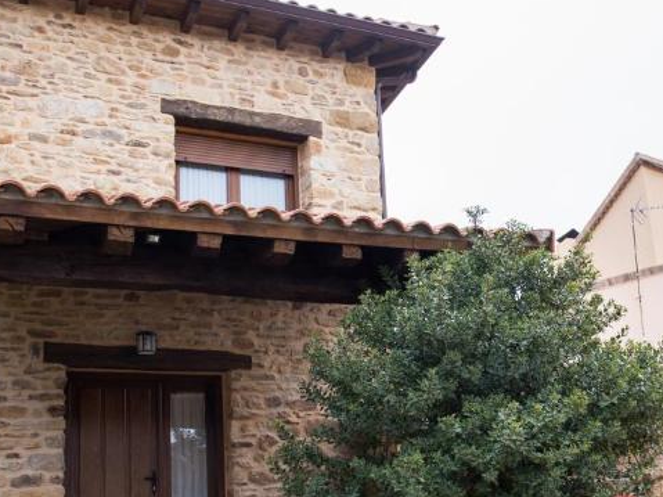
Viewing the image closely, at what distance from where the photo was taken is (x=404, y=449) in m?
5.31

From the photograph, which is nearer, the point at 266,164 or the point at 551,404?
the point at 551,404

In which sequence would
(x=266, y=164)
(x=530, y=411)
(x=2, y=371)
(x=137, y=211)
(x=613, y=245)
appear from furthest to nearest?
(x=613, y=245) → (x=266, y=164) → (x=2, y=371) → (x=137, y=211) → (x=530, y=411)

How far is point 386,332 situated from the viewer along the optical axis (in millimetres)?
5698

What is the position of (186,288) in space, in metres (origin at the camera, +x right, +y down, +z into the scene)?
(-0.98, 0.29, 6.48)

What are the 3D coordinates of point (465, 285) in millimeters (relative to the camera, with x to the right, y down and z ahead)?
(839, 232, 5628)

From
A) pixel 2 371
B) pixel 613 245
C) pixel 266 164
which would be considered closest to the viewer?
pixel 2 371

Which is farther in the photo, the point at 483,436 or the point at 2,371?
the point at 2,371

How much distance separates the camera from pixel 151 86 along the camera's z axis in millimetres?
8712

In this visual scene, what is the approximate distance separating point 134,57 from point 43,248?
3.01m

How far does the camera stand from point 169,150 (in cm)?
853

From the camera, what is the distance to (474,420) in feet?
16.3

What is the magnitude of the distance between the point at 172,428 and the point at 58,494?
1067 millimetres

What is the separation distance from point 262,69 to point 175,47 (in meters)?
0.80

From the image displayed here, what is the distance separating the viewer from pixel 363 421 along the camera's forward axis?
18.5ft

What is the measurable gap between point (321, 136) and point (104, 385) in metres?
3.05

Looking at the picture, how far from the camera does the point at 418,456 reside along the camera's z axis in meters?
4.98

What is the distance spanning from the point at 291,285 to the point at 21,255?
5.77ft

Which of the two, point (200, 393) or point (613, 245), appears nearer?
point (200, 393)

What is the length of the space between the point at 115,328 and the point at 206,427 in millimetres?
1154

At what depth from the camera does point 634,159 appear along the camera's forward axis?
13195mm

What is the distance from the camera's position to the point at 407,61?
31.1ft

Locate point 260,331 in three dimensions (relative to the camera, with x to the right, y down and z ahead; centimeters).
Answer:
(-61, 74, 821)
